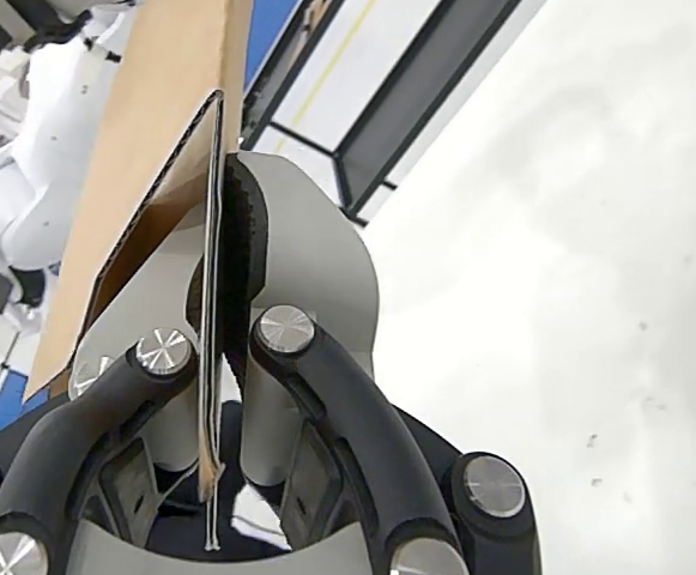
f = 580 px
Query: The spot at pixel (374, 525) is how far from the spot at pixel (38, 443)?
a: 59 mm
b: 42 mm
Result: b
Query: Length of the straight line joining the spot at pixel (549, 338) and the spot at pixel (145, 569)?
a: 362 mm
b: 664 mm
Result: a
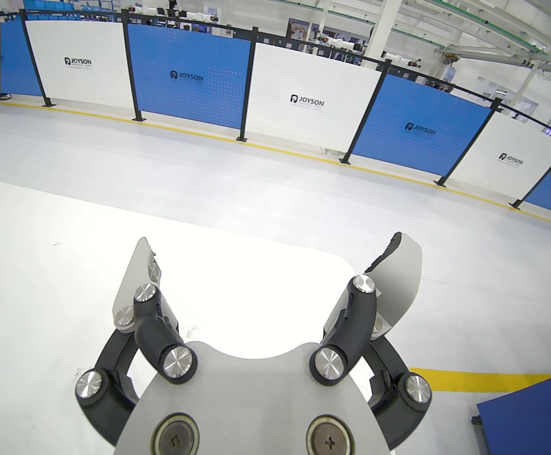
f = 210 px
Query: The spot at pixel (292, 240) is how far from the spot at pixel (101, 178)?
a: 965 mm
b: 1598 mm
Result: b
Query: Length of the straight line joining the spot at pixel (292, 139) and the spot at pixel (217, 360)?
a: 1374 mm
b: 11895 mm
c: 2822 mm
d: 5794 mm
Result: c
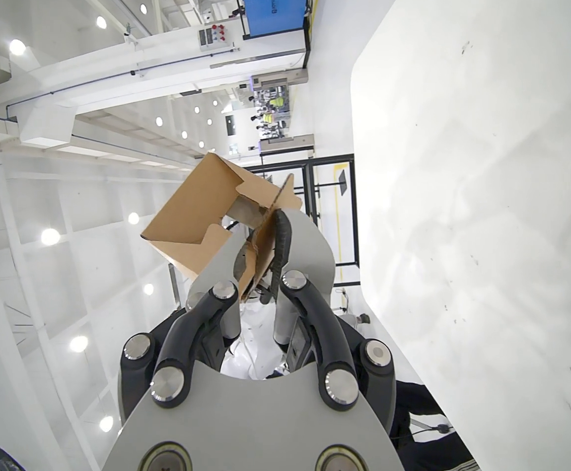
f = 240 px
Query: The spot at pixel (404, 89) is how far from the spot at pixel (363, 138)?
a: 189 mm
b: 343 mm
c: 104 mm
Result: a
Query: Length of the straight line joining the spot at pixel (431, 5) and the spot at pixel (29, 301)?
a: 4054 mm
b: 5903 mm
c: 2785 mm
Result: a
